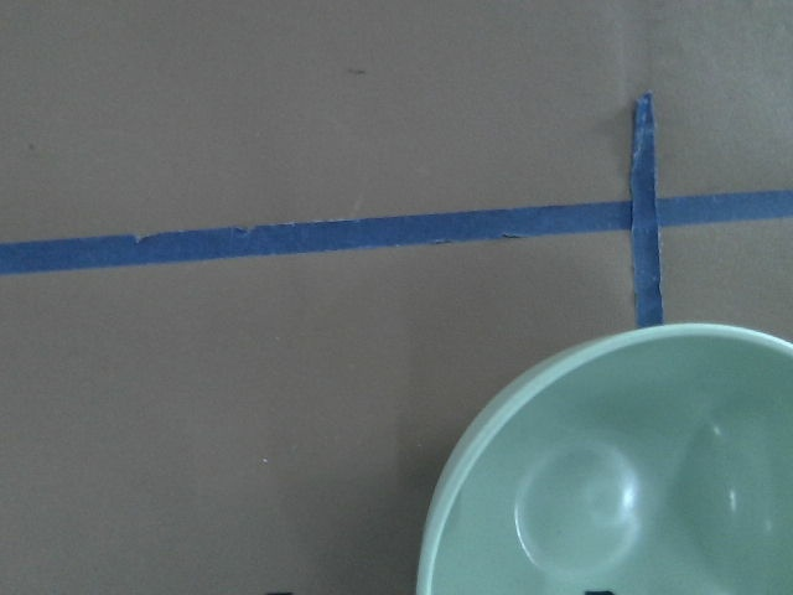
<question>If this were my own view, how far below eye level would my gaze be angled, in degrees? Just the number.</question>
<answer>85</answer>
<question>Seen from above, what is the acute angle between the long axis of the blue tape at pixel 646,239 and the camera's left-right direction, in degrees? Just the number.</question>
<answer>86</answer>
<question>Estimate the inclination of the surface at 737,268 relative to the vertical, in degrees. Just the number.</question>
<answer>90</answer>
